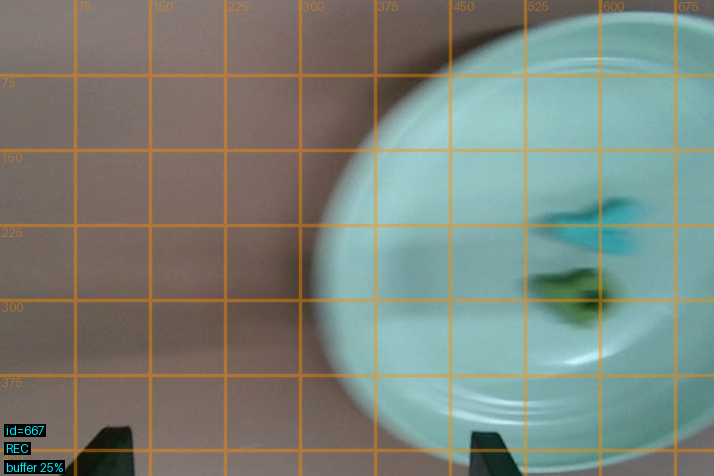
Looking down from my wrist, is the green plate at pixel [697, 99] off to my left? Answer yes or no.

no

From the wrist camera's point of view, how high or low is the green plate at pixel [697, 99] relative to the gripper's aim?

4.1 inches up

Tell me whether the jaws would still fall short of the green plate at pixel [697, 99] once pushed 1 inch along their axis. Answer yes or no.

yes

